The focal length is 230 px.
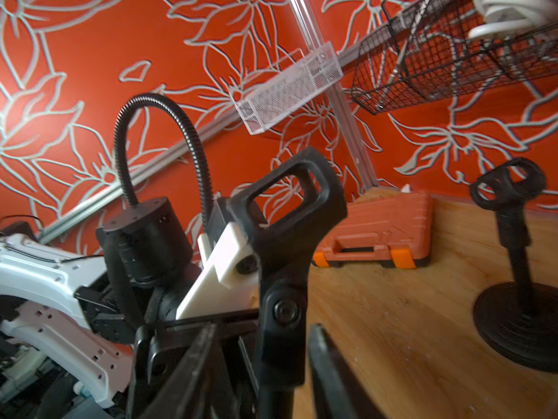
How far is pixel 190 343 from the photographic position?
14.5 centimetres

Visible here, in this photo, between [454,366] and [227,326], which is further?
[454,366]

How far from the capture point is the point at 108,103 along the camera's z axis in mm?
565

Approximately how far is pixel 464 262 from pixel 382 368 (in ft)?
0.772

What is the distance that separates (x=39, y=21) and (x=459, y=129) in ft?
3.130

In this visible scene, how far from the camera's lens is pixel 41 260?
0.930 ft

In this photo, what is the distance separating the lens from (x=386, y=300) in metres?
0.457

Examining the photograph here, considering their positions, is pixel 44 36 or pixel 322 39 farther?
pixel 322 39

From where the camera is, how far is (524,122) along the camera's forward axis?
423 millimetres

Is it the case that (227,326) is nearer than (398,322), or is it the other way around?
(227,326)

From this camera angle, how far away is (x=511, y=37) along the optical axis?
234 mm

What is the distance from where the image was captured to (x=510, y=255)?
0.967 feet

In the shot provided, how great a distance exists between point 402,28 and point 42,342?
78.2cm

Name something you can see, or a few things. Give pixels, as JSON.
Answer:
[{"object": "mic clip", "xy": [284, 261]}]

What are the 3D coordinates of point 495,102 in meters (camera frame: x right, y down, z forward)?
(0.385, -0.178, 0.441)

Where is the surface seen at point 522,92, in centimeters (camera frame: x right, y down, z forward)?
(39.1, -17.6, 40.0)

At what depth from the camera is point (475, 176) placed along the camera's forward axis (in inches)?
21.43

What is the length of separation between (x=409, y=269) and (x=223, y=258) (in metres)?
0.462
